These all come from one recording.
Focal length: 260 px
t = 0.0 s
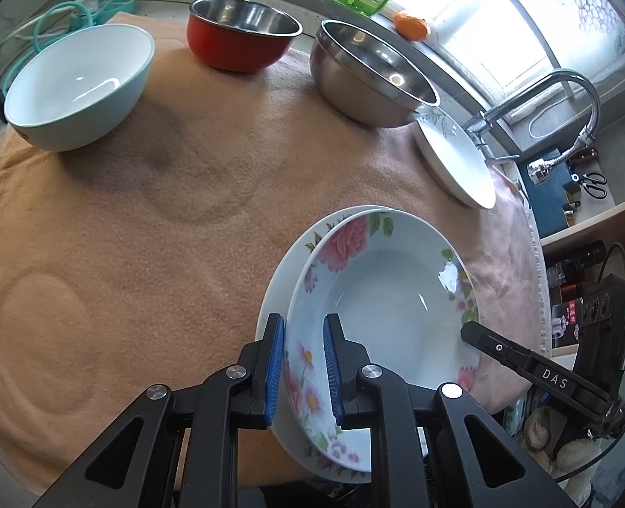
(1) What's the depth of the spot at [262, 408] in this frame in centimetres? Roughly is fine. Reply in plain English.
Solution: 7 cm, roughly.
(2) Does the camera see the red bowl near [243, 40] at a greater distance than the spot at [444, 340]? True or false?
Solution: false
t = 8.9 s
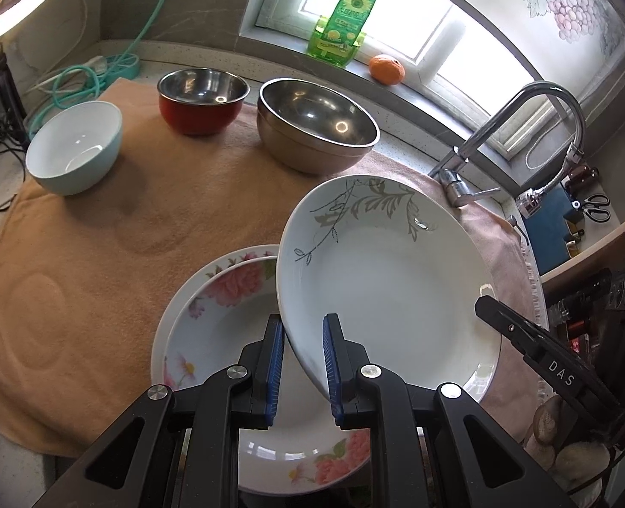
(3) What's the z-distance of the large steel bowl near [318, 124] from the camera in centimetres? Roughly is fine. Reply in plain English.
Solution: That's 31 cm.
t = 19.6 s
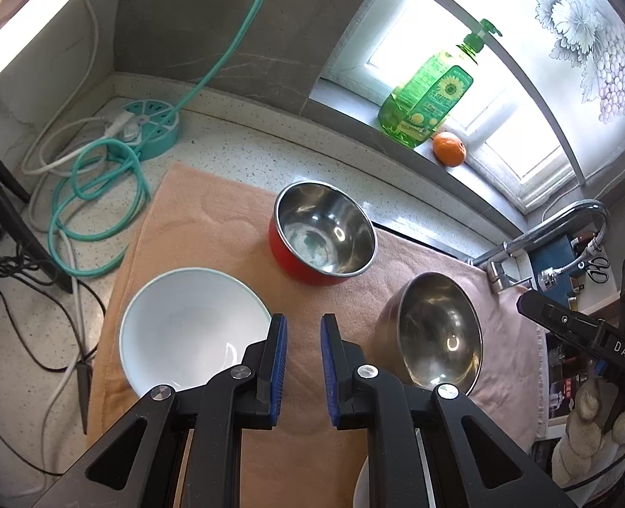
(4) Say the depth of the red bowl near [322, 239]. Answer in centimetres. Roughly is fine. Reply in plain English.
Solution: Approximately 29 cm.
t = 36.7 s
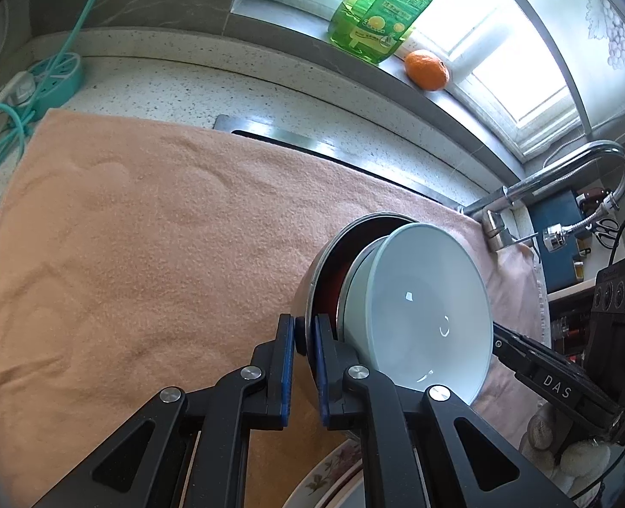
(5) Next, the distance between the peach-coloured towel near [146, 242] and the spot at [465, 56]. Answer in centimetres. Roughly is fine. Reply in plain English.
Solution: ~57 cm
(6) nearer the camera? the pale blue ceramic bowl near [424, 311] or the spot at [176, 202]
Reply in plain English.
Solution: The nearer one is the pale blue ceramic bowl near [424, 311].
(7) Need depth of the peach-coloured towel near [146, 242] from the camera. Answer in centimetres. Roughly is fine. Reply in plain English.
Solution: It's about 15 cm away.
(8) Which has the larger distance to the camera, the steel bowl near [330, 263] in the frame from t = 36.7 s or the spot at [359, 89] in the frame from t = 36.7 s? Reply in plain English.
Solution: It would be the spot at [359, 89] in the frame from t = 36.7 s.
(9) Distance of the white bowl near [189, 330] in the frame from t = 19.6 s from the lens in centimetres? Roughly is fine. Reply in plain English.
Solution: Roughly 18 cm.
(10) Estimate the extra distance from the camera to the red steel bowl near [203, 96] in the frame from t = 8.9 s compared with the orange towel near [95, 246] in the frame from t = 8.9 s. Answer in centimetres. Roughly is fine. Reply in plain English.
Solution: 10 cm more distance.
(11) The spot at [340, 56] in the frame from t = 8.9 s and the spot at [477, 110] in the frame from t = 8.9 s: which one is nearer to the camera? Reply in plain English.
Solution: The spot at [340, 56] in the frame from t = 8.9 s is nearer the lens.
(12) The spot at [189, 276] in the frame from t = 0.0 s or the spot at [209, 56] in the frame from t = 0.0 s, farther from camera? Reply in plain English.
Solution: It's the spot at [209, 56] in the frame from t = 0.0 s.
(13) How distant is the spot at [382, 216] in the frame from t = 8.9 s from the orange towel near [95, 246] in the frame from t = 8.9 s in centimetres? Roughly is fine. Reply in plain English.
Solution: About 25 cm.
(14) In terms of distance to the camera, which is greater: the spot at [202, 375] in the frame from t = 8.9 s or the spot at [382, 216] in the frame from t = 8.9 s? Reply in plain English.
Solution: Probably the spot at [382, 216] in the frame from t = 8.9 s.
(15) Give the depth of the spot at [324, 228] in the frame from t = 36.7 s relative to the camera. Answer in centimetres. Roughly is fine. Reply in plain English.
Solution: Roughly 22 cm from the viewpoint.
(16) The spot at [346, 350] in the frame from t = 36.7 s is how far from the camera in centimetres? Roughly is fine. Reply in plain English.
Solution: Looks like 9 cm.
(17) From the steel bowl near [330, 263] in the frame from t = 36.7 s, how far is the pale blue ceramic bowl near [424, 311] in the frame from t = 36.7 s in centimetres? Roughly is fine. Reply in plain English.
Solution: Best guess: 6 cm.
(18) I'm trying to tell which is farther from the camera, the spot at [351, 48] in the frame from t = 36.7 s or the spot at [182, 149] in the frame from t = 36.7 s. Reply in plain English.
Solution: Looks like the spot at [351, 48] in the frame from t = 36.7 s.
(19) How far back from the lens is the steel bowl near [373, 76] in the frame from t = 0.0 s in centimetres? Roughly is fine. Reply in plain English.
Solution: Close to 17 cm.
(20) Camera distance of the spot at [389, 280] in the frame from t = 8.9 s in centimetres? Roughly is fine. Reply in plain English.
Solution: It's about 19 cm away.
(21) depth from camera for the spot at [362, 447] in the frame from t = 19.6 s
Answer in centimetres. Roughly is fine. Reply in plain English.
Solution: Around 22 cm.
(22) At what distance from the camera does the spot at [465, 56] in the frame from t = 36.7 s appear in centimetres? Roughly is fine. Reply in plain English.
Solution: Close to 33 cm.
